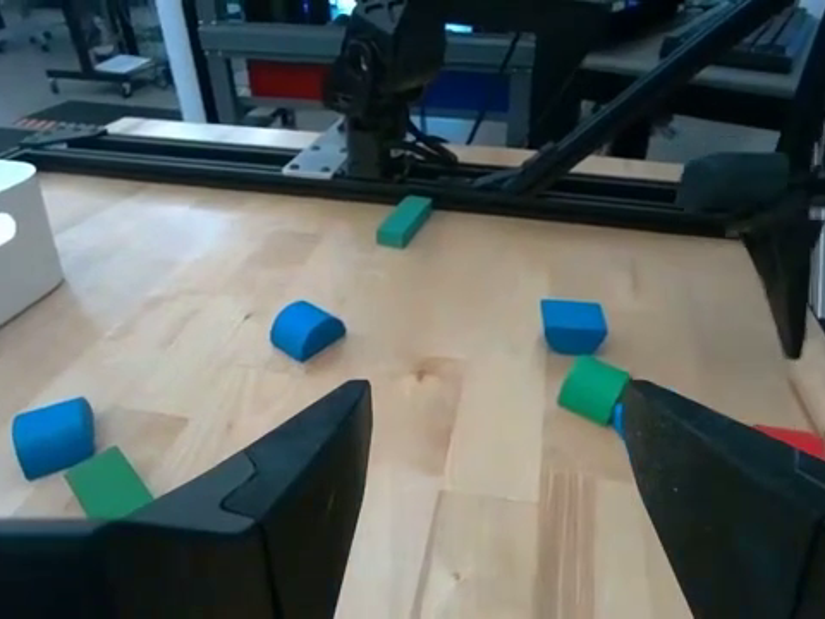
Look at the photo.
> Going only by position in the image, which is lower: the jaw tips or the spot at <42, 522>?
The spot at <42, 522>
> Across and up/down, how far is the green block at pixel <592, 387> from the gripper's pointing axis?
2.8 inches to the right, 3.3 inches down
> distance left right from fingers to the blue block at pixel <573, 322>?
2.8 inches to the right
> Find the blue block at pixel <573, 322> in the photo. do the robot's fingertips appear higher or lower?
Lower
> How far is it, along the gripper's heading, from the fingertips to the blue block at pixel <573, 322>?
Approx. 8.9 inches
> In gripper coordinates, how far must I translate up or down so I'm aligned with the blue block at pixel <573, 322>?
2.6 inches down
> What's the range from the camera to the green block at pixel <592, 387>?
Approx. 11.9 inches
